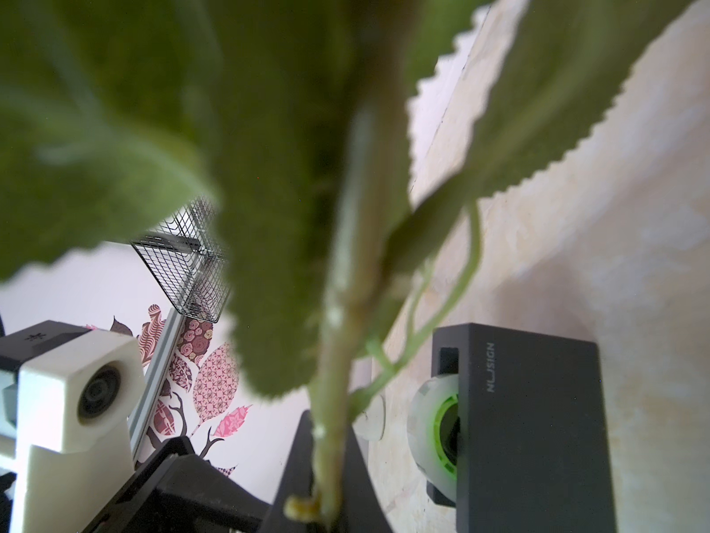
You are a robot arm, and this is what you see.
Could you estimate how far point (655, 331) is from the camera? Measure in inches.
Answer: 5.0
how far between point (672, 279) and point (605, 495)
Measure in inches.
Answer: 3.3
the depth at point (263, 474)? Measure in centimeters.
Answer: 56.5
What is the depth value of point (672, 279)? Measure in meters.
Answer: 0.123
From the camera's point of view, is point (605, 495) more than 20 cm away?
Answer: No
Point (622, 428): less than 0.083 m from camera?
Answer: No
